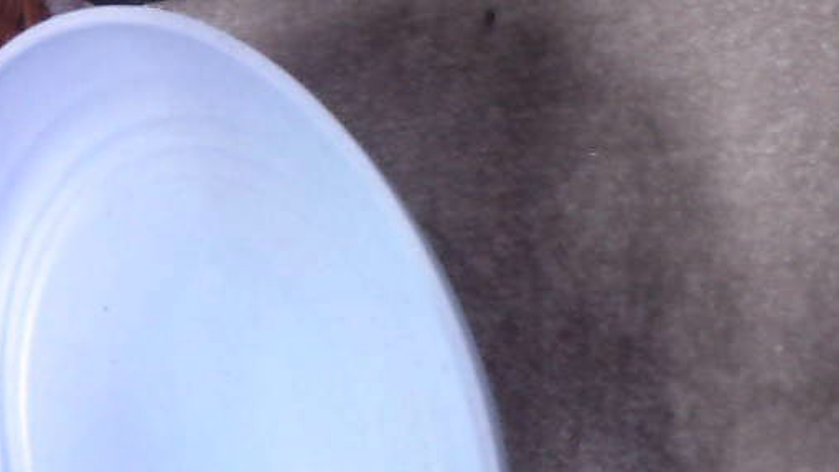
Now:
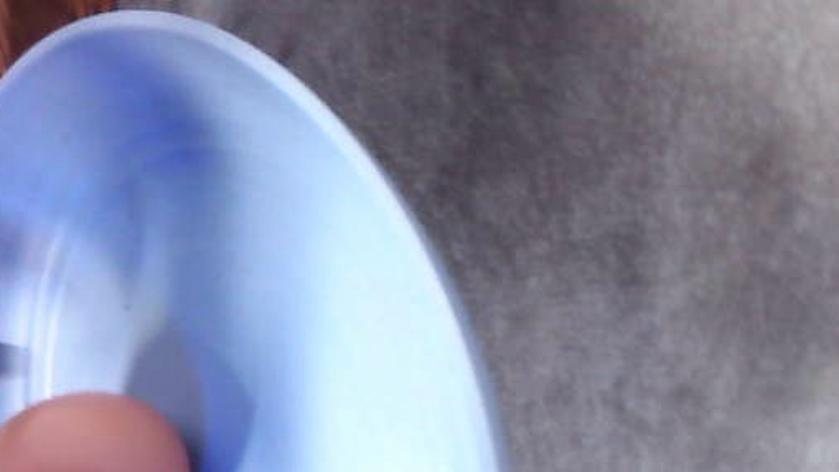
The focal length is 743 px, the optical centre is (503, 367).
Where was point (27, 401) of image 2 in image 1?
out of view
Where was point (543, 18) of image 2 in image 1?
hidden
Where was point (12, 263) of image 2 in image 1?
out of view
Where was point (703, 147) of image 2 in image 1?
out of view
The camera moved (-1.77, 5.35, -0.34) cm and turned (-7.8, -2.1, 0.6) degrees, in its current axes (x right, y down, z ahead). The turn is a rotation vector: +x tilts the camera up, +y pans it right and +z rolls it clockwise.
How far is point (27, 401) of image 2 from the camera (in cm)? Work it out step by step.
Match in image 1: out of view, so can't triangulate
Estimated depth: about 20.8 cm
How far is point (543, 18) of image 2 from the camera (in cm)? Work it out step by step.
Match in image 1: hidden, so can't triangulate
Estimated depth: about 19.1 cm
